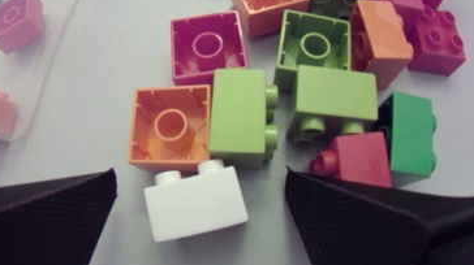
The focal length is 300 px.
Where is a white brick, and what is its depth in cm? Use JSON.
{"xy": [195, 203], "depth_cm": 9.2}
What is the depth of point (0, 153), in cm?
14.5
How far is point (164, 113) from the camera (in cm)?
11.4
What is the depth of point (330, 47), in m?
0.127
